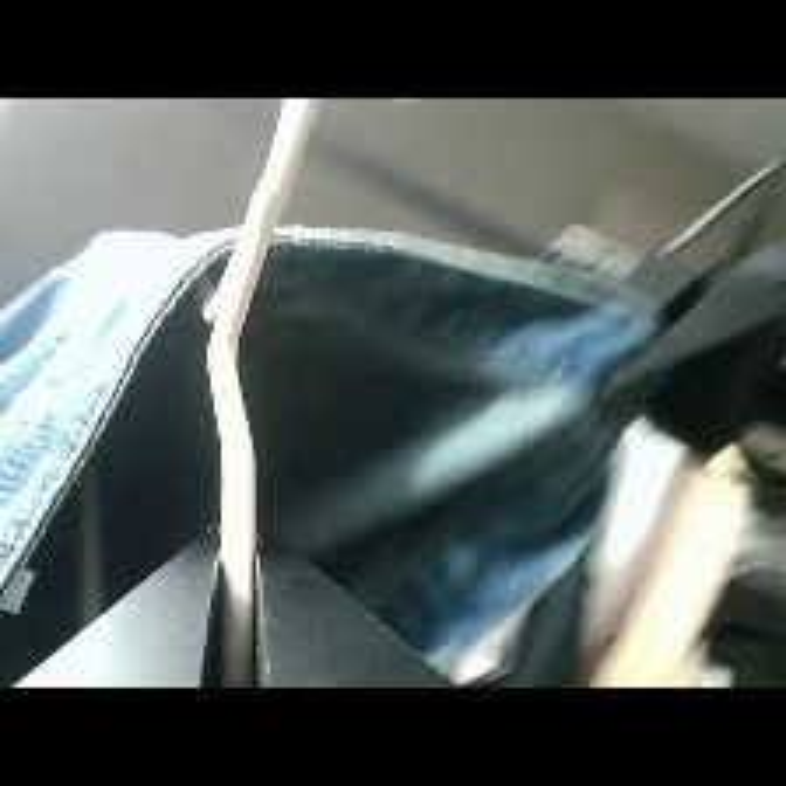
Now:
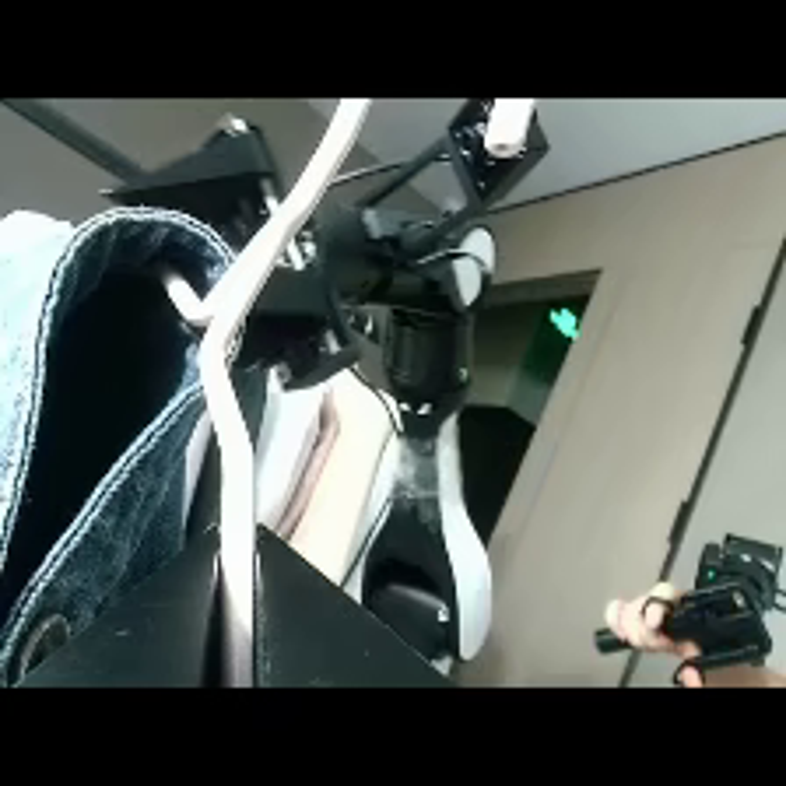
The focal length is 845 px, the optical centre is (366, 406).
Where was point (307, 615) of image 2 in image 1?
on the gripper
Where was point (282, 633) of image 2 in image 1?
on the gripper
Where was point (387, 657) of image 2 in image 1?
on the gripper
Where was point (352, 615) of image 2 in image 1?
on the gripper
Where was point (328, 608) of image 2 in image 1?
on the gripper
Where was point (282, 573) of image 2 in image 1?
on the gripper
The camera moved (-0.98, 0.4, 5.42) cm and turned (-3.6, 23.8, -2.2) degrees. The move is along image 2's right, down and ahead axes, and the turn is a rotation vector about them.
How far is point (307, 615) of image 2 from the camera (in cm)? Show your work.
Same point in image 1: it moves with the camera, so can't triangulate
Estimated depth ≈ 11.9 cm
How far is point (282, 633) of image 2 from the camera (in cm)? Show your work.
Same point in image 1: it moves with the camera, so can't triangulate
Estimated depth ≈ 11.5 cm
